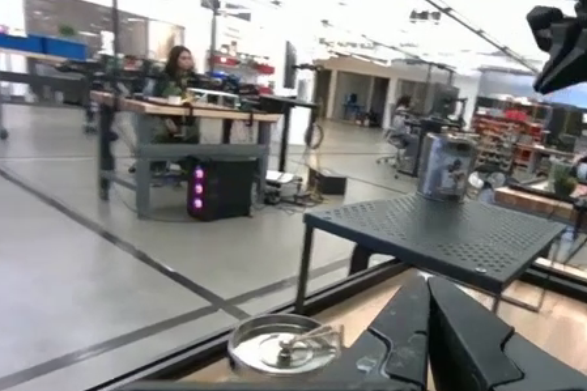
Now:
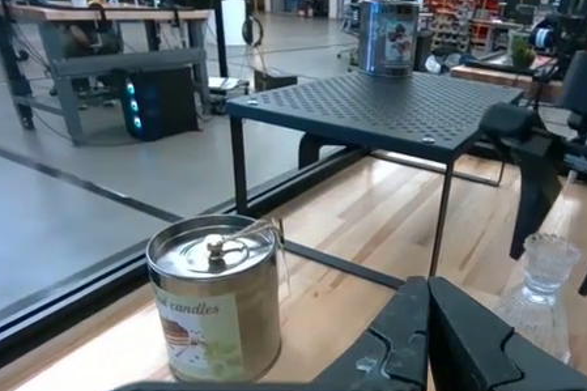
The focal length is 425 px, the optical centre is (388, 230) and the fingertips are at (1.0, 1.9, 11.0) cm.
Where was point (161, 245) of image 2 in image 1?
[240, 335]
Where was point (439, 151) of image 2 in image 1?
[491, 281]
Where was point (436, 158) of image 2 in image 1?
[486, 287]
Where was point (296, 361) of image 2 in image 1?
out of view
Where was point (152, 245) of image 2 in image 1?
[234, 334]
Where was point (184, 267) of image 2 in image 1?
[258, 359]
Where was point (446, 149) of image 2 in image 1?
[497, 281]
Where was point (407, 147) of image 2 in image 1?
[461, 274]
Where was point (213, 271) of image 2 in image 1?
[281, 366]
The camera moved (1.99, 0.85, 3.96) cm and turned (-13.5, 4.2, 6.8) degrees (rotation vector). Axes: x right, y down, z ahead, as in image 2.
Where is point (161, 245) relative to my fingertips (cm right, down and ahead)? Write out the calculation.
Match in image 1: (240, 335)
Lens distortion: small
Without the rotation = (240, 335) rotated by (13.5, -4.2, -6.8) degrees = (218, 253)
Disparity in x = 218 - 161 = 57 px
Pixels from centre = 218 - 388 = -170 px
Depth = (focal length * move right - pixels from centre * move ahead) / disparity = (425 * 1.99 - (-170) * 3.96) / 57 = (845.75 - (-673.2)) / 57 = 1518.95 / 57 = 26.6 cm
Right of the camera = (x - centre x) * depth / focal length = (161 - 388) * 26.6 / 425 = -14.2 cm
Down from the camera = (y - centre y) * depth / focal length = (245 - 230) * 26.6 / 425 = 0.9 cm
Offset = (right, down, depth) - fingertips = (-14.2, 0.9, 26.6) - (1.0, 1.9, 11.0) = (-15.2, -1.0, 15.6) cm
Would the fingertips close on that exact spot? no
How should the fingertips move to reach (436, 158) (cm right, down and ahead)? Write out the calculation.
Match in image 1: (486, 287)
Lens distortion: small
Without the rotation = (486, 287) rotated by (13.5, -4.2, -6.8) degrees = (454, 176)
Disparity in x = 454 - 436 = 18 px
Pixels from centre = 454 - 388 = 66 px
Depth = (focal length * move right - pixels from centre * move ahead) / disparity = (425 * 1.99 - 66 * 3.96) / 18 = (845.75 - 261.36) / 18 = 584.39 / 18 = 32.5 cm
Right of the camera = (x - centre x) * depth / focal length = (436 - 388) * 32.5 / 425 = 3.7 cm
Down from the camera = (y - centre y) * depth / focal length = (158 - 230) * 32.5 / 425 = -5.5 cm
Offset = (right, down, depth) - fingertips = (3.7, -5.5, 32.5) - (1.0, 1.9, 11.0) = (2.7, -7.4, 21.5) cm
Would the fingertips close on that exact spot? no
